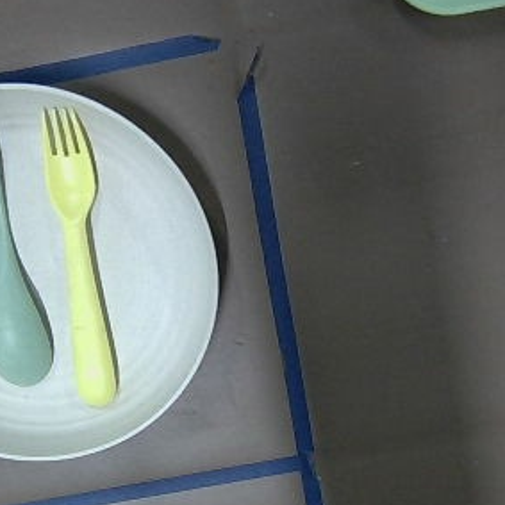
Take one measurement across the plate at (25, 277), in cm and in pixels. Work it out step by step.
Physical size ≈ 20.9 cm
Edge pixels: (25, 84), (25, 459)
Apparent size = 459 - 84 = 375 px
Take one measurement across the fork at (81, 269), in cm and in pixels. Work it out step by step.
Physical size ≈ 16.1 cm
Edge pixels: (62, 110), (99, 406)
Apparent size = sqrt((99 - 62)^2 + (406 - 110)^2) = 298 px
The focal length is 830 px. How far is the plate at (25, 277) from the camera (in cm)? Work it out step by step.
Distance from the camera = focal length * physical size / apparent size = 830 * 20.9 / 375 = 46.3 cm
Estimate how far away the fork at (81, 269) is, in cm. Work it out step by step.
Distance from the camera = focal length * physical size / apparent size = 830 * 16.1 / 298 = 44.8 cm
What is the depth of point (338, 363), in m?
0.479
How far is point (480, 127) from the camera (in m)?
0.441
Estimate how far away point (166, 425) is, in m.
0.492
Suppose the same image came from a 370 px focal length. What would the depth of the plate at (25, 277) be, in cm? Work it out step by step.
Distance from the camera = focal length * physical size / apparent size = 370 * 20.9 / 375 = 20.6 cm
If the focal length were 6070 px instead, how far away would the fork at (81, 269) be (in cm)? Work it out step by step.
Distance from the camera = focal length * physical size / apparent size = 6070 * 16.1 / 298 = 327.9 cm
